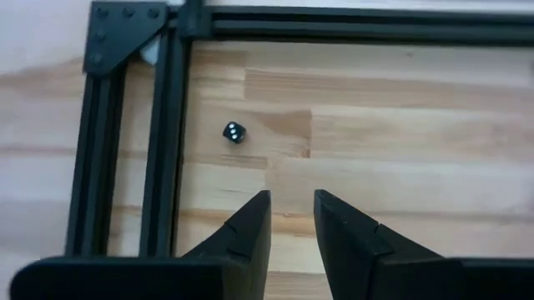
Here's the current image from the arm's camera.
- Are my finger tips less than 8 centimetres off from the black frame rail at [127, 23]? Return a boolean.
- false
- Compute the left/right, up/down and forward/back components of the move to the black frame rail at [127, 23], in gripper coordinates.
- Measured from the fingertips in the gripper's own frame, the black frame rail at [127, 23] lies 12.1 centimetres left, 7.9 centimetres up and 13.3 centimetres forward.
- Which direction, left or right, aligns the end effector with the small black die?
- From the hand's current position, the small black die is to the left.
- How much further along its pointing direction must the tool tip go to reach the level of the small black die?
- In the pointing direction, the distance still to close between the jaws and the small black die is 10.1 centimetres.
